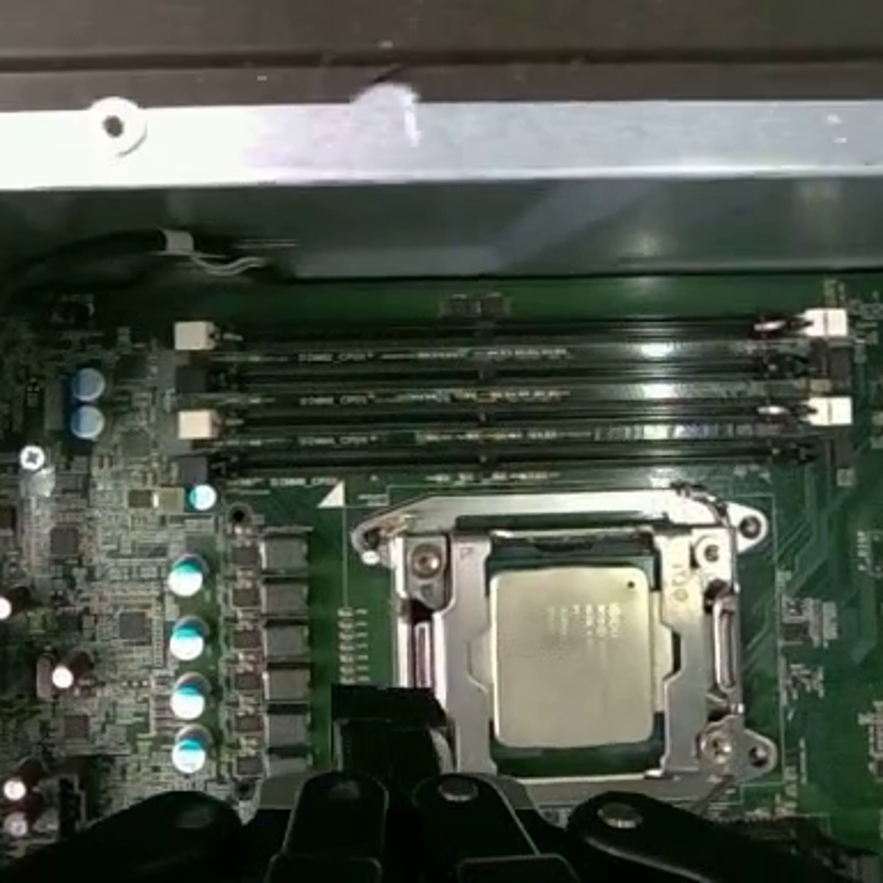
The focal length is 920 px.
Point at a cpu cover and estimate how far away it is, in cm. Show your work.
Pixel: (433, 638)
Edges: (397, 653), (742, 642)
Apparent size = √((742 − 397)² + (653 − 642)²) = 345 px
Actual size ≈ 8.3 cm
Distance from the camera = focal length × actual size / apparent size = 920 × 8.3 / 345 = 22.1 cm
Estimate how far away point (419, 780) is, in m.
0.119
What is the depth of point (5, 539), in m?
0.222
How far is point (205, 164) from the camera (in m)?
0.077
